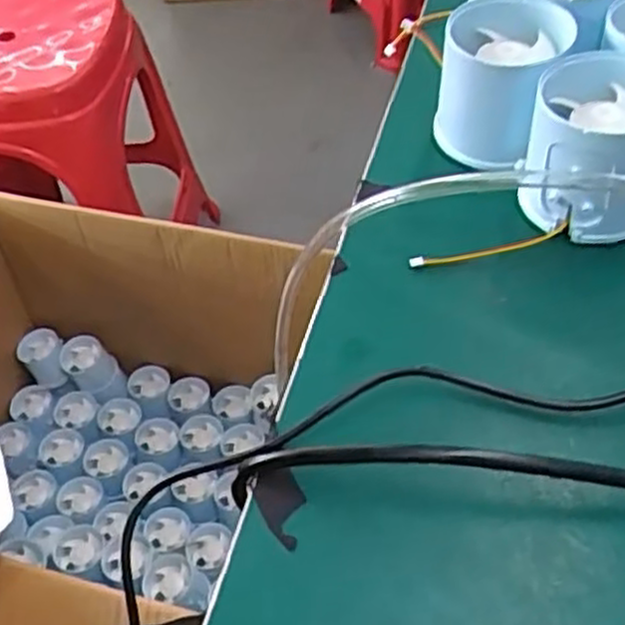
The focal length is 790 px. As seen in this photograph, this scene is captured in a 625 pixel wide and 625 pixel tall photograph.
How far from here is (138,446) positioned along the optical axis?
933mm

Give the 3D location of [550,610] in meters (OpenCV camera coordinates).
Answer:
(0.067, 0.083, 0.221)

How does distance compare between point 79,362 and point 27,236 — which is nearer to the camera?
point 27,236

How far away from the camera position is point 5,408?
0.955 metres

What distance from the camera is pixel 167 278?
84.3 cm

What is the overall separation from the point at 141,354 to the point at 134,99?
421mm

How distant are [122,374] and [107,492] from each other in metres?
0.156

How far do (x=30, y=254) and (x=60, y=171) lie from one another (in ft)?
0.460

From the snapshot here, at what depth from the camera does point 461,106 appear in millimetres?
340

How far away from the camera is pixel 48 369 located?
962 millimetres

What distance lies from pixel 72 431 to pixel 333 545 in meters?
0.766

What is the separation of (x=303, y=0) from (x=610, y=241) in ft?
5.833

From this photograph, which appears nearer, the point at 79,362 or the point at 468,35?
the point at 468,35

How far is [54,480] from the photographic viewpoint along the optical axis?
90.2 cm

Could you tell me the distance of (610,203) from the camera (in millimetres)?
294

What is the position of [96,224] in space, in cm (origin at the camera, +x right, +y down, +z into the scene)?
(-21.9, -8.9, 80.1)

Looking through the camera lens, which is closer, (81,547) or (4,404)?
(81,547)

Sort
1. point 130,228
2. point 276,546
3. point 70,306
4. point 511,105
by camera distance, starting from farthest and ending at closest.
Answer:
point 70,306 → point 130,228 → point 511,105 → point 276,546

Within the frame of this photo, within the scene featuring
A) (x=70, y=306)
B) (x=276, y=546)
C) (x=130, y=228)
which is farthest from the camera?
(x=70, y=306)

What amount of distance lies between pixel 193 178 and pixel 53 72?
0.417m

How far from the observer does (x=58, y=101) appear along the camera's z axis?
3.025ft

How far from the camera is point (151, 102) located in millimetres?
1184

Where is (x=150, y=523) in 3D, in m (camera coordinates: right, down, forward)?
(-0.179, 0.233, 0.872)
